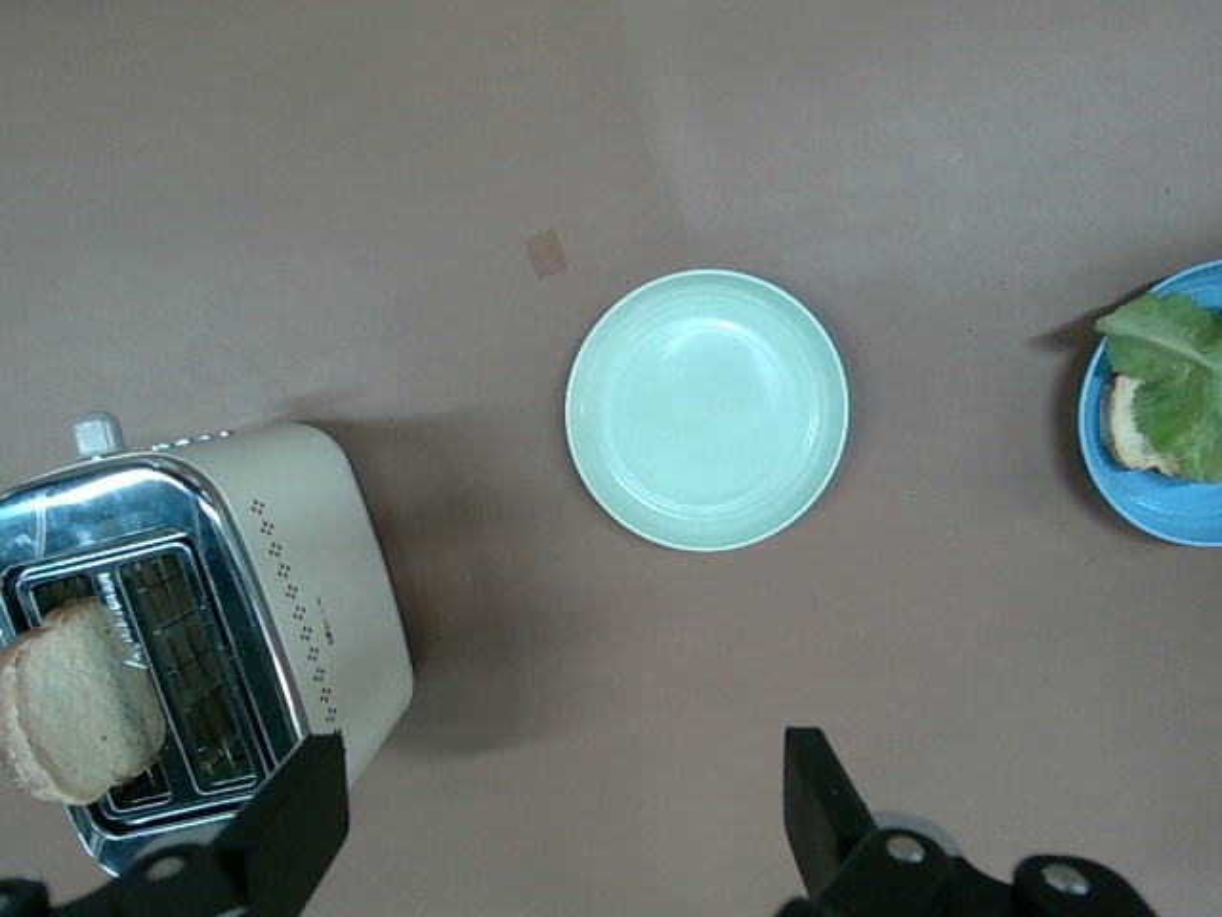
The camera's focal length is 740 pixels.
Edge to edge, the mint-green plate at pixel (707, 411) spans 201mm.
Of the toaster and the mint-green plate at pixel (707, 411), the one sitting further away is the mint-green plate.
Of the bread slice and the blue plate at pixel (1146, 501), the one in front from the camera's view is the bread slice.
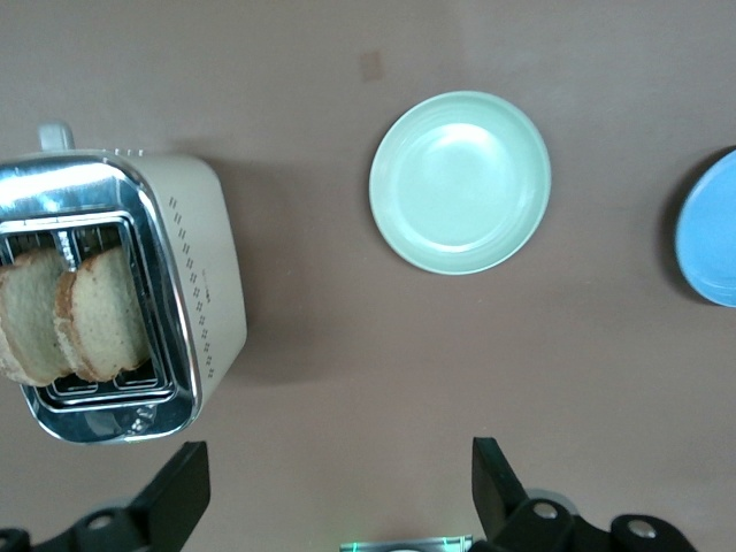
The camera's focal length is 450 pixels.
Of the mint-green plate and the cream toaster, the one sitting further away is the mint-green plate.
